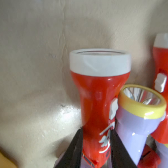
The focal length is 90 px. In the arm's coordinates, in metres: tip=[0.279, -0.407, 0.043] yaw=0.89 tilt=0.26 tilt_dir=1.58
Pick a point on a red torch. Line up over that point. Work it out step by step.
Red torch: pixel (95, 102)
Spot straight below the gripper: (98, 135)
Error right in the image ≈ -0.004 m
Error up in the image ≈ 0.040 m
Image right, in the arm's axes = (cos(yaw), sin(yaw)) = (cos(0.89), sin(0.89)) = (0.629, 0.777)
Image up, in the arm's axes = (-sin(yaw), cos(yaw)) = (-0.777, 0.629)
Move = error right * image right + error up * image up = -0.004 * (0.629, 0.777) + 0.040 * (-0.777, 0.629) = (-0.034, 0.022) m
New position = tip + move = (0.279, -0.407) + (-0.034, 0.022) = (0.245, -0.385) m
Distance to move = sqrt((-0.034)^2 + 0.022^2) = 0.040 m
Lined up before moving (within 0.02 m)? 0.040 >= 0.02, so no
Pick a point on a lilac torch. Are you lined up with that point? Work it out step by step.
Lilac torch: pixel (134, 120)
Spot straight below the gripper: (98, 135)
Error right in the image ≈ 0.031 m
Error up in the image ≈ 0.020 m
Image right, in the arm's axes = (cos(yaw), sin(yaw)) = (cos(0.89), sin(0.89)) = (0.629, 0.777)
Image up, in the arm's axes = (-sin(yaw), cos(yaw)) = (-0.777, 0.629)
Move = error right * image right + error up * image up = 0.031 * (0.629, 0.777) + 0.020 * (-0.777, 0.629) = (0.004, 0.037) m
New position = tip + move = (0.279, -0.407) + (0.004, 0.037) = (0.283, -0.370) m
Distance to move = sqrt(0.004^2 + 0.037^2) = 0.037 m
Lined up (within 0.02 m)? 0.037 >= 0.02, so no
